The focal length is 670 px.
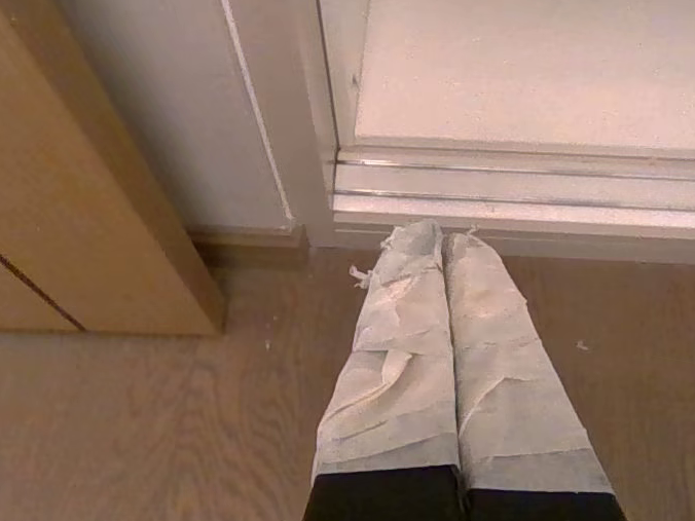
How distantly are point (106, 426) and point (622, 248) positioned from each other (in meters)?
0.62

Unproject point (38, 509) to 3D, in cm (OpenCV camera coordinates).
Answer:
(-32.1, 26.0, 69.6)

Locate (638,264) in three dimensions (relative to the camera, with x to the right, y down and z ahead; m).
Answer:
(0.353, 0.005, 0.782)

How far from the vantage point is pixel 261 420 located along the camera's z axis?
0.72 m

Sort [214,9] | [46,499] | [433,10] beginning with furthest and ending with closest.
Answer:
1. [433,10]
2. [46,499]
3. [214,9]

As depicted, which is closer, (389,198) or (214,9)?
(214,9)

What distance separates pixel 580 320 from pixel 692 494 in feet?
0.71

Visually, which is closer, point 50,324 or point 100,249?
point 100,249

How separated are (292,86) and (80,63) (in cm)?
18.7

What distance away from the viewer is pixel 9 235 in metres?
0.55

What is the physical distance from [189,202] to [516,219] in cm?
36.0

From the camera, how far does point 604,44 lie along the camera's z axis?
0.84m

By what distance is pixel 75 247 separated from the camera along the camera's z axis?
1.856ft

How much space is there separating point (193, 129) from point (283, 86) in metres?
0.10

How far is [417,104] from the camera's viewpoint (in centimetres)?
81.5

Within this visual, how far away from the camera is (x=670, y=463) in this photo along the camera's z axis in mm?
674

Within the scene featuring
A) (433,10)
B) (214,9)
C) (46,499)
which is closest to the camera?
(214,9)

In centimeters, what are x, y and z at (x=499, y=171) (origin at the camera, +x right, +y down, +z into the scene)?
(18.0, -10.5, 77.3)

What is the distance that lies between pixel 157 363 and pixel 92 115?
39.2 cm

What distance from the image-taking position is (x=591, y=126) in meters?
0.78

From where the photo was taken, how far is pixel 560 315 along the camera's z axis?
759mm

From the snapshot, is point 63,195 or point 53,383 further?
point 53,383

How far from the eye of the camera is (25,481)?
710mm
